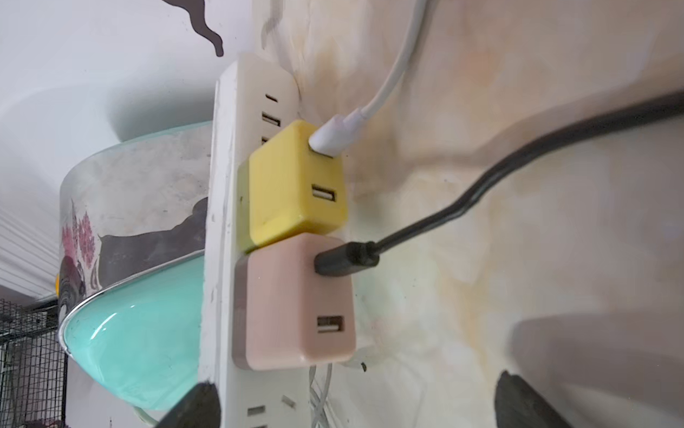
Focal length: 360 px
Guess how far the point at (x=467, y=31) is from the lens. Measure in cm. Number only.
8.5

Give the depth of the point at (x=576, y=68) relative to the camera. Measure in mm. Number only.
63

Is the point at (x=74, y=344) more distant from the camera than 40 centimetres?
no

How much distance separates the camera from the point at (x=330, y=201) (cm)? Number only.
12.3

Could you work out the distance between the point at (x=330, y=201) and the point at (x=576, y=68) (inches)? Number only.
3.1

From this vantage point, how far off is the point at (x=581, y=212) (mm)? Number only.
71

